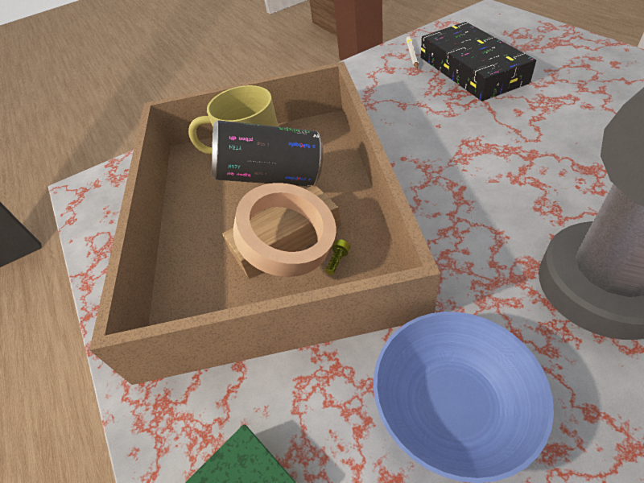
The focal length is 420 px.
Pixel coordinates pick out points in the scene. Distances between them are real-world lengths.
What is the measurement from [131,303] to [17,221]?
160.7 cm

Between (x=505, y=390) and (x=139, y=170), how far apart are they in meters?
0.460

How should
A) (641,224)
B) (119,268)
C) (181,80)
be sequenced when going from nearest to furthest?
(641,224), (119,268), (181,80)

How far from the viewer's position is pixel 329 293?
35.1 centimetres

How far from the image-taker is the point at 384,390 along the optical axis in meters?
0.339

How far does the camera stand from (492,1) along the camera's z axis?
85.6cm

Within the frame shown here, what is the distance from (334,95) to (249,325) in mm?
417

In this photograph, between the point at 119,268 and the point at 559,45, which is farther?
the point at 559,45

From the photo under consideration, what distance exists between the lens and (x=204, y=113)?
625 millimetres

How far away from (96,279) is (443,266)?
0.403 m

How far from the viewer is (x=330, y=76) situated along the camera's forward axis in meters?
0.615

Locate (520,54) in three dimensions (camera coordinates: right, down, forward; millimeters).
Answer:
(302, -285, 632)

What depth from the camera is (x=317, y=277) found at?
0.453 meters

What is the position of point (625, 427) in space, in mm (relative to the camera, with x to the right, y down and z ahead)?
(238, 145, 325)

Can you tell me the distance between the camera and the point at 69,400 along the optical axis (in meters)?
1.291

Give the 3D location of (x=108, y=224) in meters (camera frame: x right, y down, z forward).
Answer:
(-0.288, -0.023, 0.559)

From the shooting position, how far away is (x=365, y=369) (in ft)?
1.252

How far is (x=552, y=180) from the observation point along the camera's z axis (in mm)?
506

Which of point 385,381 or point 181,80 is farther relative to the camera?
point 181,80

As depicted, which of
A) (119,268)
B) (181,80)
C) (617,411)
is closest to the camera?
(617,411)

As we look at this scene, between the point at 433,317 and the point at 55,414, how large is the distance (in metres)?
1.363

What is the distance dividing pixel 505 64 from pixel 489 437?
20.78 inches
